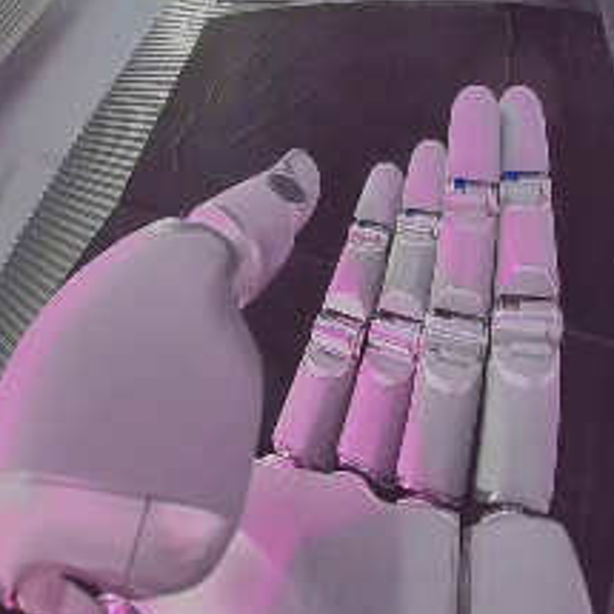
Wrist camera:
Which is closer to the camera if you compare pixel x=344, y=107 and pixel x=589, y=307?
pixel x=589, y=307
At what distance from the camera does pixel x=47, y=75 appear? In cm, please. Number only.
154.5
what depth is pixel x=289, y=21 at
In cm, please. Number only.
119.5
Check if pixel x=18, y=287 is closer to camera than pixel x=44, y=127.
Yes
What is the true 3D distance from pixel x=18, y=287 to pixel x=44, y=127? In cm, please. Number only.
79.1
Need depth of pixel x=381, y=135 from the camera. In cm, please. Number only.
94.6
